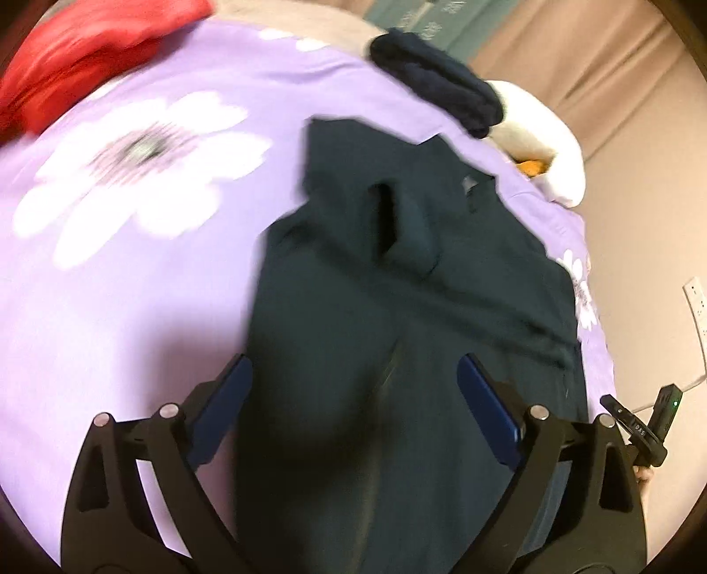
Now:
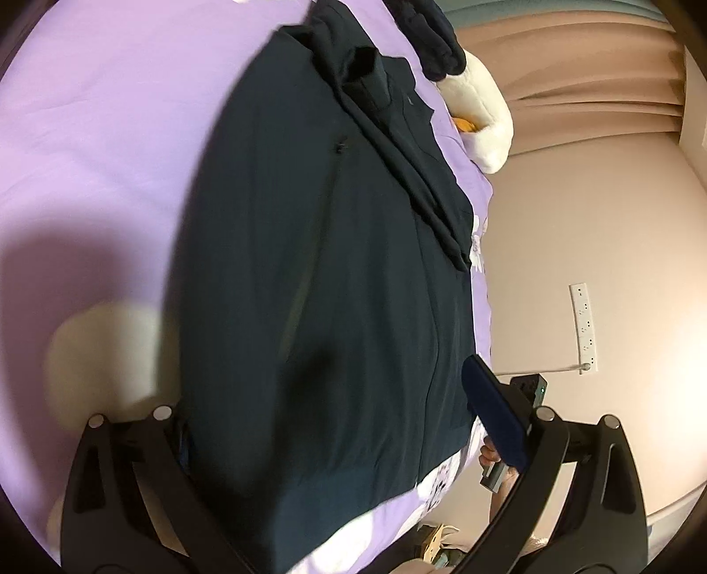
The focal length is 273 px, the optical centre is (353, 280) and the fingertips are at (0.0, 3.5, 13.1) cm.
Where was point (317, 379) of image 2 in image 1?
out of view
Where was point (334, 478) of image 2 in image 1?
out of view
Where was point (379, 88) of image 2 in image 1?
[418, 249]
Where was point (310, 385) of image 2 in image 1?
out of view
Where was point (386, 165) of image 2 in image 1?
[455, 329]
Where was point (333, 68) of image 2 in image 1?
[353, 253]
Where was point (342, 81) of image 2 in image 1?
[371, 255]
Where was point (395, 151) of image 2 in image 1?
[462, 310]
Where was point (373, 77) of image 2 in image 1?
[405, 241]
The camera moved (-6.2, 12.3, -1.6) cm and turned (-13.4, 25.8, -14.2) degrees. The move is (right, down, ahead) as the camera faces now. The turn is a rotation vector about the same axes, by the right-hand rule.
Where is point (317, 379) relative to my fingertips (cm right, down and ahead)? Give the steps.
Same point in image 1: out of view, so can't triangulate
Estimated depth ≈ 13.7 cm
Right of the camera ≈ -2.0 cm
Down from the camera ≈ 5.2 cm
Offset = (right, down, depth) - fingertips = (-2.0, 5.2, 13.7) - (0.0, 3.5, 13.1) = (-2.0, 1.7, 0.6) cm
Between the fingers? no
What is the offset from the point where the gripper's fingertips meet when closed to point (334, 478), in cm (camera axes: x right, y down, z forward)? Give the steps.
Same point in image 1: out of view, so can't triangulate
Estimated depth ≈ 12.8 cm
Right of the camera ≈ -1.1 cm
Down from the camera ≈ 11.5 cm
Offset = (right, down, depth) - fingertips = (-1.1, 11.5, 12.8) - (0.0, 3.5, 13.1) = (-1.1, 8.0, -0.3) cm
Between the fingers? no
